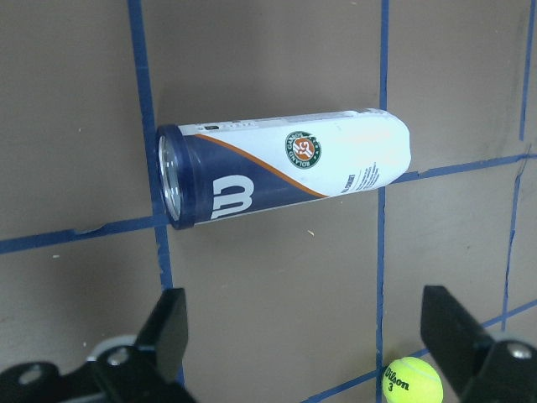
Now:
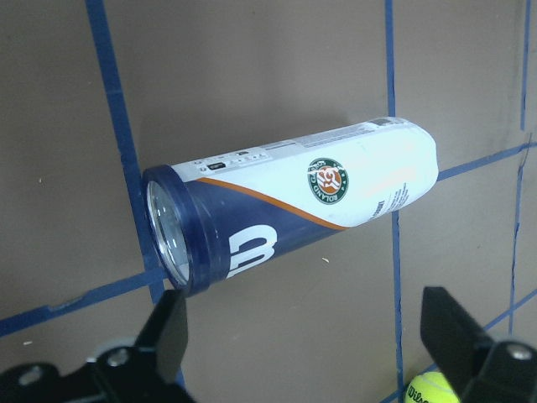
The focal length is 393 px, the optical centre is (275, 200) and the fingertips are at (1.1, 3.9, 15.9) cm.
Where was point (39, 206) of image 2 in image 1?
[77, 149]
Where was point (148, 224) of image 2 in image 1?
[158, 175]
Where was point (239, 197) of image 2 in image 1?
[225, 151]
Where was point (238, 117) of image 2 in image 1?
[242, 98]
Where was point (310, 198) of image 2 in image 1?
[285, 161]
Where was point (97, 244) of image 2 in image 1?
[117, 186]
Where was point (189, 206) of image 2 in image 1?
[184, 154]
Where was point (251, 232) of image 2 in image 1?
[232, 180]
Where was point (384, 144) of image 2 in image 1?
[360, 128]
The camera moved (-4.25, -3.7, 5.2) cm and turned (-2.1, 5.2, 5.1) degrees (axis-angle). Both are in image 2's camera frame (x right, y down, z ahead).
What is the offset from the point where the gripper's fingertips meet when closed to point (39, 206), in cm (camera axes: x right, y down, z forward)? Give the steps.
In image 1: (77, 149)
Lens distortion: small
Without the rotation = (77, 149) rotated by (2.1, -5.2, -5.1) degrees = (24, 152)
Shift in y = 152 - 206 = -54 px
Pixels from centre = 152 - 200 = -48 px
Depth = (focal length * move down - pixels from centre * move ahead) / shift = (393 * (-3.7) - (-48) * 5.2) / (-54) = (-1454.1 - (-249.6)) / (-54) = -1204.5 / (-54) = 22.3 cm
Right of the camera = (x - centre x) * depth / focal length = (39 - 275) * 22.3 / 393 = -13.4 cm
Down from the camera = (y - centre y) * depth / focal length = (206 - 200) * 22.3 / 393 = 0.3 cm
From the fingertips = (right, down, depth) - fingertips = (-13.4, 0.3, 22.3) - (1.1, 3.9, 15.9) = (-14.5, -3.6, 6.4) cm
If I closed now, would that point be between the fingertips? no
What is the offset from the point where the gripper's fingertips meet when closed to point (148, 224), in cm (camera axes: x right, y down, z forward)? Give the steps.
In image 1: (158, 175)
Lens distortion: small
Without the rotation = (158, 175) rotated by (2.1, -5.2, -5.1) degrees = (115, 172)
Shift in y = 172 - 224 = -52 px
Pixels from centre = 172 - 200 = -28 px
Depth = (focal length * move down - pixels from centre * move ahead) / shift = (393 * (-3.7) - (-28) * 5.2) / (-52) = (-1454.1 - (-145.6)) / (-52) = -1308.5 / (-52) = 25.2 cm
Right of the camera = (x - centre x) * depth / focal length = (148 - 275) * 25.2 / 393 = -8.1 cm
Down from the camera = (y - centre y) * depth / focal length = (224 - 200) * 25.2 / 393 = 1.5 cm
From the fingertips = (right, down, depth) - fingertips = (-8.1, 1.5, 25.2) - (1.1, 3.9, 15.9) = (-9.2, -2.4, 9.3) cm
If I closed now, would that point be between the fingertips? no
